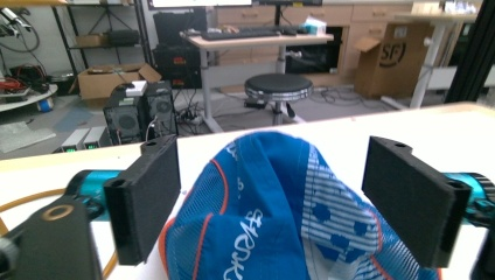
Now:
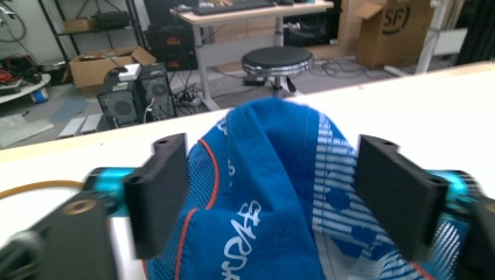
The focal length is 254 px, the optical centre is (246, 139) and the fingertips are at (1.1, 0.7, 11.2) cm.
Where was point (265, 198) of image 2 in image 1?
[266, 208]
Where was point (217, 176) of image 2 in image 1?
[227, 190]
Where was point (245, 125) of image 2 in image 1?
[253, 152]
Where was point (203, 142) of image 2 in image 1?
[215, 162]
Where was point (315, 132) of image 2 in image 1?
[306, 160]
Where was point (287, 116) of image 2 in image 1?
[285, 146]
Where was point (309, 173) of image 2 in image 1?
[300, 191]
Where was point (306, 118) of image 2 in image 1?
[300, 149]
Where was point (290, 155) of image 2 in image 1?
[286, 176]
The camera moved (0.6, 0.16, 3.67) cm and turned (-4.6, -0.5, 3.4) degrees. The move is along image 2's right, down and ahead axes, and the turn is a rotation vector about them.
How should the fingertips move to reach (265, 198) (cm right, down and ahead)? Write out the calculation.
Match in image 1: (266, 208)
Lens distortion: small, but there's too little parallax to triangulate reliably
Depth ≈ 9.8 cm
Right of the camera = (x - centre x) × depth / focal length = (265 - 246) × 9.8 / 254 = 0.7 cm
Down from the camera = (y - centre y) × depth / focal length = (198 - 139) × 9.8 / 254 = 2.3 cm
From the fingertips = (right, down, depth) - fingertips = (0.7, 2.3, 9.8) - (1.1, 0.7, 11.2) = (-0.4, 1.6, -1.4) cm
Between the fingers? maybe
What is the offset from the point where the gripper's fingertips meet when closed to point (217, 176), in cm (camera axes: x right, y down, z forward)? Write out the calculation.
Match in image 1: (227, 190)
Lens distortion: small
Corrected for the turn = (227, 190) rotated by (4.6, 0.5, -3.4) degrees = (232, 170)
Disparity in x = 232 - 217 = 15 px
Pixels from centre = 232 - 246 = -14 px
Depth = (focal length × move right - pixels from centre × move ahead) / disparity = (254 × 0.6 - (-14) × 3.67) / 15 = (152.4 - (-51.38)) / 15 = 203.78 / 15 = 13.6 cm
Right of the camera = (x - centre x) × depth / focal length = (217 - 246) × 13.6 / 254 = -1.6 cm
Down from the camera = (y - centre y) × depth / focal length = (176 - 139) × 13.6 / 254 = 2.0 cm
From the fingertips = (right, down, depth) - fingertips = (-1.6, 2.0, 13.6) - (1.1, 0.7, 11.2) = (-2.7, 1.3, 2.4) cm
Between the fingers? no
